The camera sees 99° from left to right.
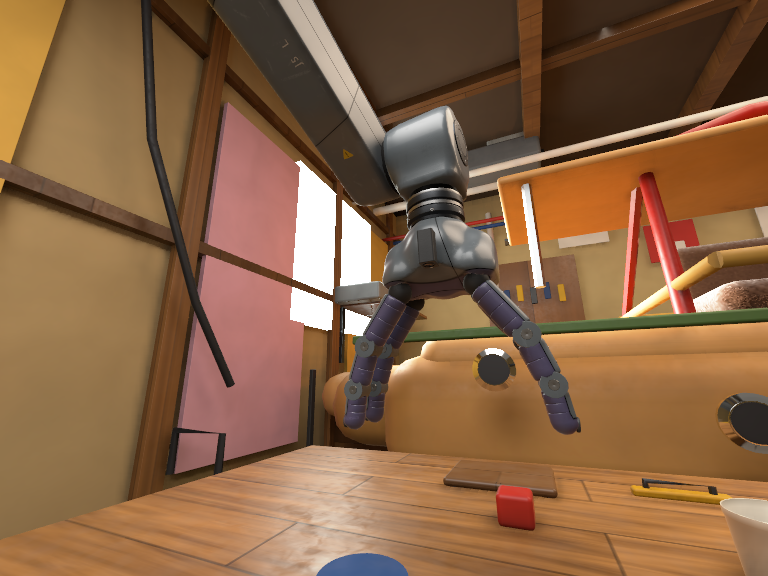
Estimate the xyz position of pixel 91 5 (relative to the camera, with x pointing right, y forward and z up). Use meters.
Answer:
(-1.182, 1.333, 1.141)

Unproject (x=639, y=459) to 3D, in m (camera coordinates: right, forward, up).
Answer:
(0.907, 1.172, -0.609)

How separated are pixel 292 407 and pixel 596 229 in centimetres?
219.0

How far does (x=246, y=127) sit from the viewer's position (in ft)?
6.516

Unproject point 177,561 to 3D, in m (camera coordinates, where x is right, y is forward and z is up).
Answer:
(-0.262, 0.419, -0.347)

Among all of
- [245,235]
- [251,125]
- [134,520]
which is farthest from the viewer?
[251,125]

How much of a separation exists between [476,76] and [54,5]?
2249mm

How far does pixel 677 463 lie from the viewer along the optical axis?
1130 millimetres

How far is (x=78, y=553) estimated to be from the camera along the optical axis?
0.441 m

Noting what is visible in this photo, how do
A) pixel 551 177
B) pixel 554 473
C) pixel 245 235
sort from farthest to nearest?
pixel 245 235 → pixel 551 177 → pixel 554 473

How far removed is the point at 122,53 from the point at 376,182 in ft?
5.840

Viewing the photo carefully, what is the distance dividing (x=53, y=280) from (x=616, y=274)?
4.025 m

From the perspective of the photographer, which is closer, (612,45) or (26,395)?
(26,395)

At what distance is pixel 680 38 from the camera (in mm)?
2139

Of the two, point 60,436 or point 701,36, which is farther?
point 701,36

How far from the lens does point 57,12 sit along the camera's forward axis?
1.183m

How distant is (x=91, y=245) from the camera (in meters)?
1.237

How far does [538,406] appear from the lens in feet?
4.385

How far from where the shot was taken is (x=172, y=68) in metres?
1.634

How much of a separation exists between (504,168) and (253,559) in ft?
9.606

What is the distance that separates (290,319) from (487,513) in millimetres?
1782

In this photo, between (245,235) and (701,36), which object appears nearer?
(245,235)

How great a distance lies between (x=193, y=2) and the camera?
179.8 cm
